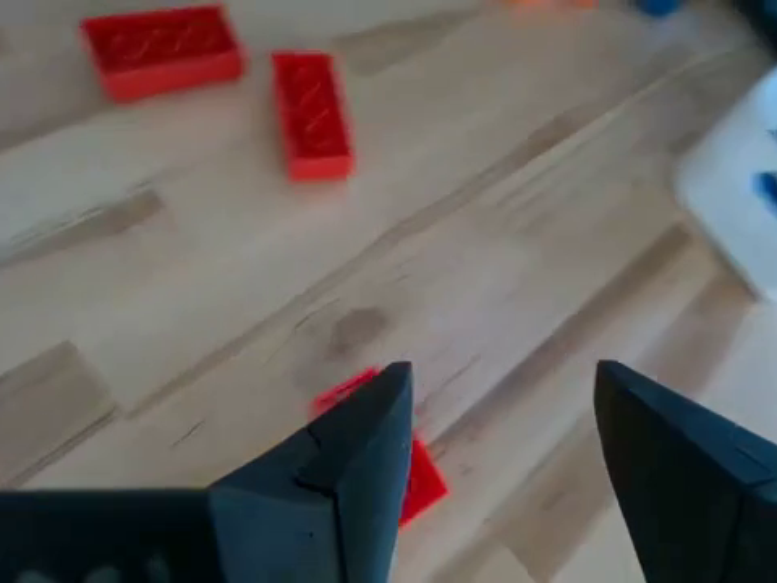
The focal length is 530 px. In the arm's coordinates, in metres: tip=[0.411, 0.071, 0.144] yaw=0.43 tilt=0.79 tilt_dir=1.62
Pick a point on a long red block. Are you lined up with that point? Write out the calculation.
Long red block: pixel (426, 485)
Spot straight below the gripper: (364, 443)
Offset right in the image ≈ 0.023 m
Offset up in the image ≈ -0.018 m
Image right, in the arm's axes = (cos(yaw), sin(yaw)) = (cos(0.43), sin(0.43)) = (0.909, 0.417)
Image up, in the arm's axes = (-sin(yaw), cos(yaw)) = (-0.417, 0.909)
Move = offset right × image right + offset up × image up = 0.023 × (0.909, 0.417) + (-0.018) × (-0.417, 0.909) = (0.028, -0.007) m
Target = tip + move = (0.411, 0.071) + (0.028, -0.007) = (0.439, 0.064) m
Length of the move = √(0.028² + (-0.007)²) = 0.029 m
Lined up (within 0.02 m)? 0.029 ≥ 0.02, so no
